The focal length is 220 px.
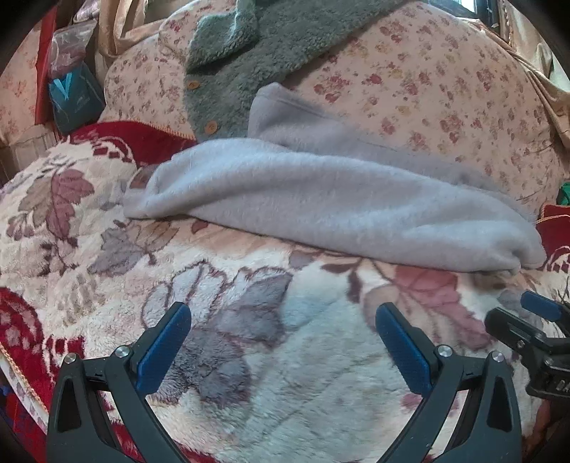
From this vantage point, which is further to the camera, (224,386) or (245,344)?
(245,344)

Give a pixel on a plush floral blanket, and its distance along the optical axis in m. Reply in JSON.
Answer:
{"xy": [285, 356], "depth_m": 0.136}

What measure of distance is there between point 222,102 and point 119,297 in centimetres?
35.7

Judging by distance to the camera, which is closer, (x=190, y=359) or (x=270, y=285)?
(x=190, y=359)

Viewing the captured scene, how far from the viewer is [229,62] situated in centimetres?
31.7

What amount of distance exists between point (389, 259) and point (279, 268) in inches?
4.49

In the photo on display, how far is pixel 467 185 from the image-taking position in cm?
31.5

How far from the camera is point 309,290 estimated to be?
0.183m

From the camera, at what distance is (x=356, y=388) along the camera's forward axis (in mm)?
118

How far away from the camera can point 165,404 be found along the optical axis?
9.8 cm

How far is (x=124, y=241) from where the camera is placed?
23.6 centimetres

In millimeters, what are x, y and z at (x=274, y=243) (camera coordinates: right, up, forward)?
(-10, -5, 227)

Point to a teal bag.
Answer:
[72,101]

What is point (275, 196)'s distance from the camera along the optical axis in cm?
22.3

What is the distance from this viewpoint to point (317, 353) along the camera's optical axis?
13.8 centimetres

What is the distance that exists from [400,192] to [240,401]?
9.21 inches

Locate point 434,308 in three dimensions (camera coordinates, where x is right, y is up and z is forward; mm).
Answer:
(145, -67, 166)

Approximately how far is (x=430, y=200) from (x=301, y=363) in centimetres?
20.5

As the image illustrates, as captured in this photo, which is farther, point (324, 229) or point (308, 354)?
point (324, 229)
